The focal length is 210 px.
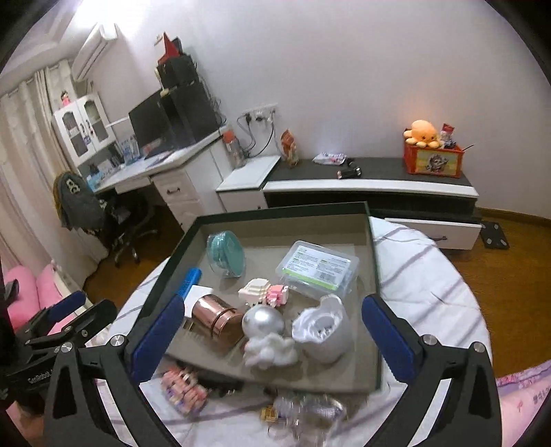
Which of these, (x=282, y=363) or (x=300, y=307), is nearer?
(x=282, y=363)

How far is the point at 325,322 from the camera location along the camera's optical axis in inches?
6.85

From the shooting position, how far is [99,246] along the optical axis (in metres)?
1.840

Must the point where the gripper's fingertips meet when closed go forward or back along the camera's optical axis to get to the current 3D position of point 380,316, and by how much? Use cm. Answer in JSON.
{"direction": "back", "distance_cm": 4.5}

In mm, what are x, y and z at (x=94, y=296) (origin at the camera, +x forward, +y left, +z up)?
(1475, 1743, -602)

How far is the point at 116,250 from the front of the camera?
193.3 centimetres

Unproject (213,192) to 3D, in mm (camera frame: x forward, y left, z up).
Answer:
(1222, 349, 258)

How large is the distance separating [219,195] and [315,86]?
86.9 cm

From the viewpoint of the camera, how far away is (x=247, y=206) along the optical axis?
1.248 meters

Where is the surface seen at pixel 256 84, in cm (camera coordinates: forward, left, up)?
(104.8, 9.0, 91.9)

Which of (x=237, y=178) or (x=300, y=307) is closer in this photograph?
(x=300, y=307)

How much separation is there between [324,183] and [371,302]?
988 millimetres

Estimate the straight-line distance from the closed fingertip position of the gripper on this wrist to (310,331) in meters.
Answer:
0.067

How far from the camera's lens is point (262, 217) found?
12.79 inches

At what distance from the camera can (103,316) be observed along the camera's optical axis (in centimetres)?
11.3

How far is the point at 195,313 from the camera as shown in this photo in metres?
0.224

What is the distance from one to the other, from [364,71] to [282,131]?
648mm

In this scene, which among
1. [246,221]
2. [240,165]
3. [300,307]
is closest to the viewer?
[300,307]

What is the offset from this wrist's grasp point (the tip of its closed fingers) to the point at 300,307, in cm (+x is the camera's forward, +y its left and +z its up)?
(11.4, -3.4, -4.9)

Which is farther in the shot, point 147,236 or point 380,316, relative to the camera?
point 147,236

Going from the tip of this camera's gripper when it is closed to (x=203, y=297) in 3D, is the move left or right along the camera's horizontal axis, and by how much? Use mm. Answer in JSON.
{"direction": "left", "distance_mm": 82}

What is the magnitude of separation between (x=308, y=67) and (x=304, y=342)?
1267 mm

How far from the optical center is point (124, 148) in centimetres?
170.4

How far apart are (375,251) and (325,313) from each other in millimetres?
84

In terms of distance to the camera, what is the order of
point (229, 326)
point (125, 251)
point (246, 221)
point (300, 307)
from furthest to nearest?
point (125, 251)
point (246, 221)
point (300, 307)
point (229, 326)

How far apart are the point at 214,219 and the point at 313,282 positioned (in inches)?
8.16

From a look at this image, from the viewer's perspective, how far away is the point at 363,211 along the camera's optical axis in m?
0.271
